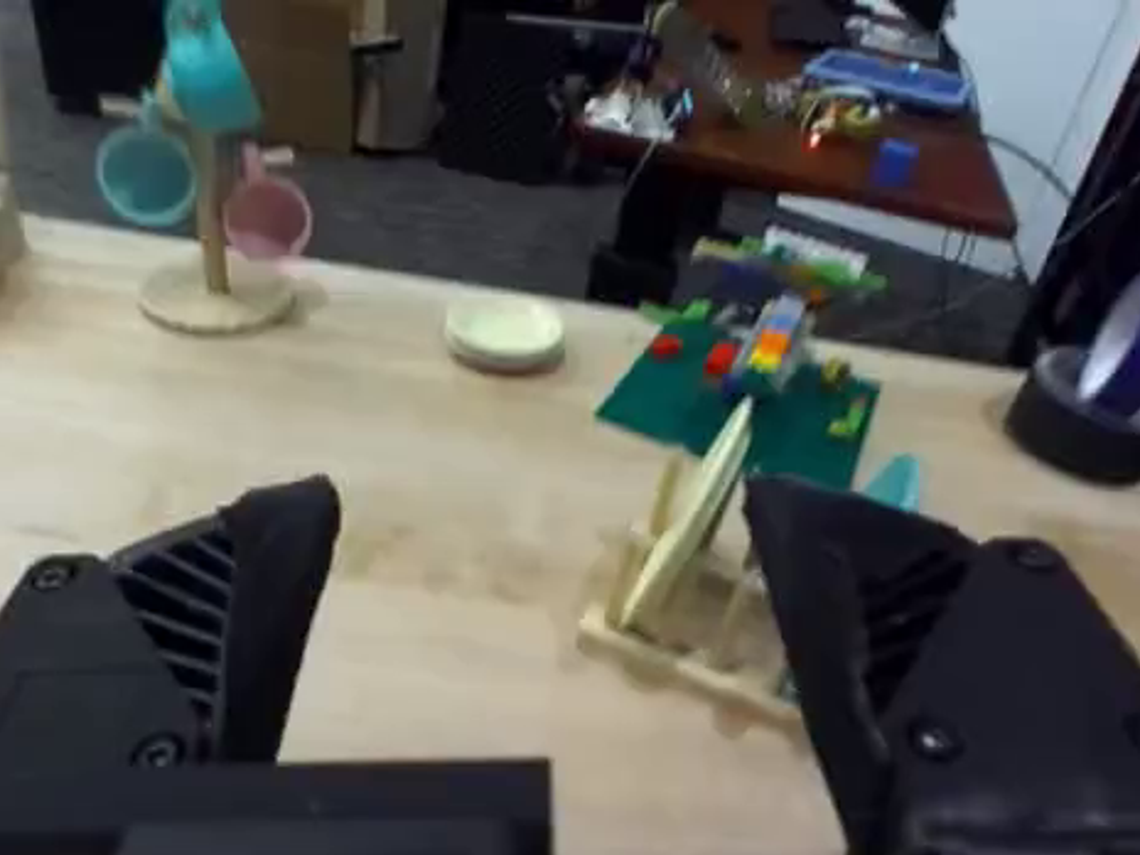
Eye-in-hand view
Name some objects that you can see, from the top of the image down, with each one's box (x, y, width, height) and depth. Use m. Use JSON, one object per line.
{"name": "teal mug", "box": [162, 0, 101, 135], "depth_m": 0.487}
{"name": "blue tray", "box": [803, 49, 167, 64], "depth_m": 1.719}
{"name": "wooden mug tree", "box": [140, 79, 155, 255], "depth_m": 0.612}
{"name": "teal mug", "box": [96, 93, 101, 133], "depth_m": 0.543}
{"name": "pink mug", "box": [224, 142, 88, 118], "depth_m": 0.585}
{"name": "colorful lego model", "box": [730, 295, 83, 98], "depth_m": 0.519}
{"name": "green lego baseplate", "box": [597, 322, 283, 167], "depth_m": 0.594}
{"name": "pale yellow plate", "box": [614, 398, 138, 231], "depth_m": 0.352}

